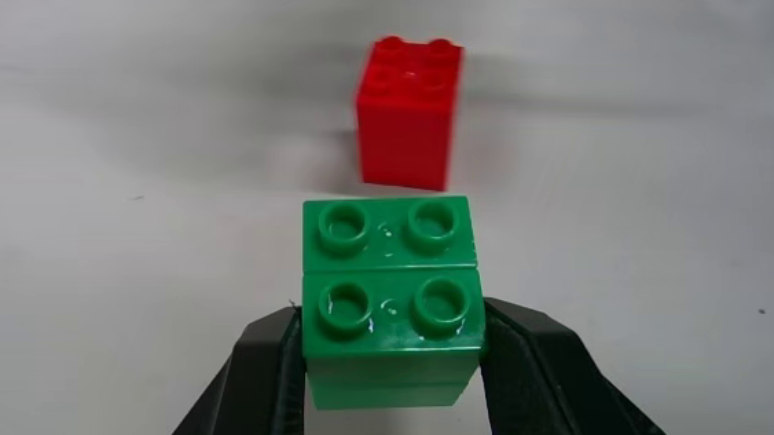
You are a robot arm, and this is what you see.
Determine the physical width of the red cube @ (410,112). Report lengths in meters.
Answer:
About 0.030 meters.
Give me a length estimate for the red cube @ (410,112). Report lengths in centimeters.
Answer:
Looks like 4.6 centimeters.
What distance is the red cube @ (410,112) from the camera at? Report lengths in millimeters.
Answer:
It's about 165 millimeters away.
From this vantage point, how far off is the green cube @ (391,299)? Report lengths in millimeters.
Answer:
Close to 95 millimeters.
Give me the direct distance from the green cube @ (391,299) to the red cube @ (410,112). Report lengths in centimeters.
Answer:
approx 9.1 centimeters
